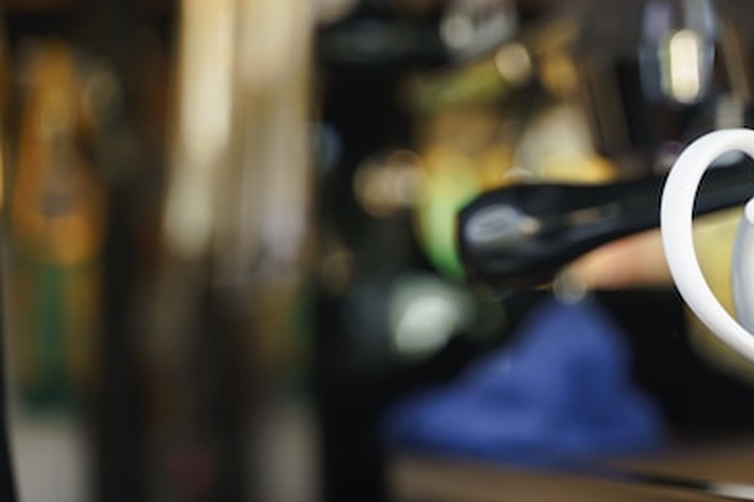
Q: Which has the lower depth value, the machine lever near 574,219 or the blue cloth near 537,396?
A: machine lever
